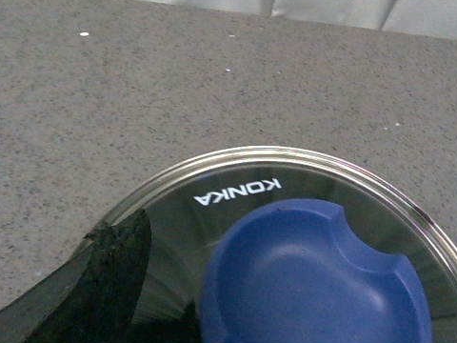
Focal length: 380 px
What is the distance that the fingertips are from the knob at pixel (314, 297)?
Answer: 19 millimetres
